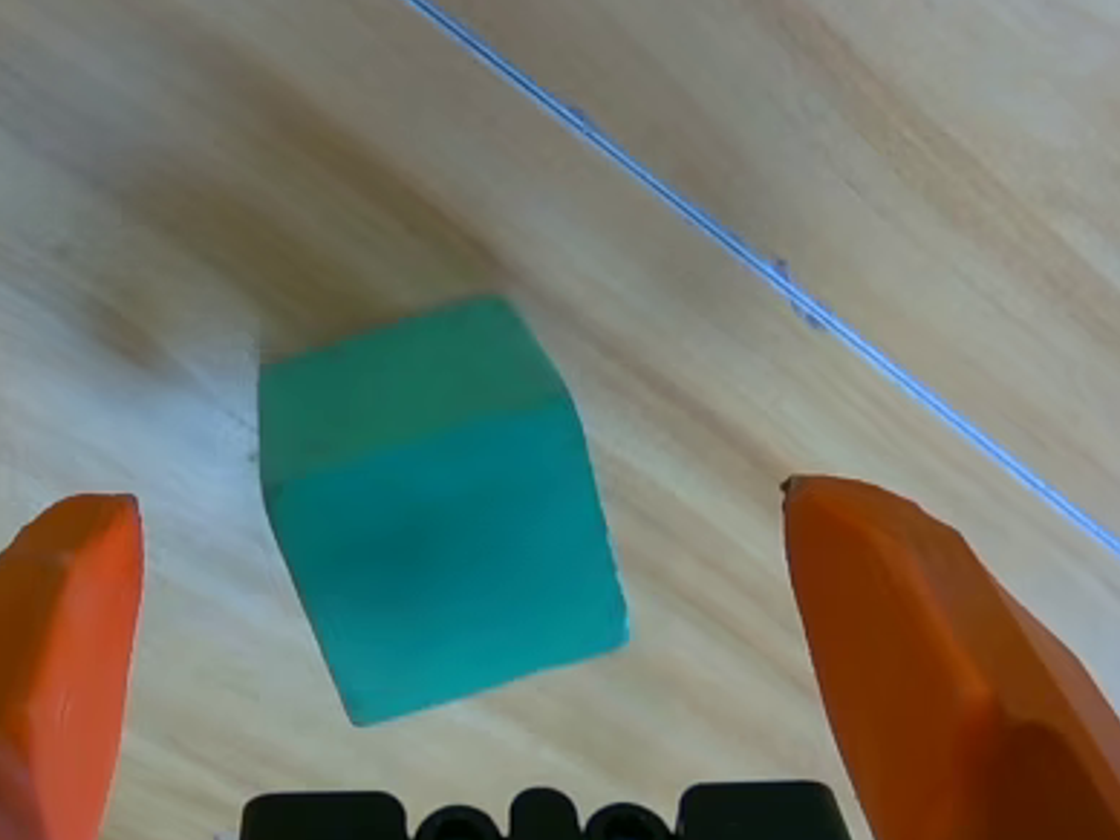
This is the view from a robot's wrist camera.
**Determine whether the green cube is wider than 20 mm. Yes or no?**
yes

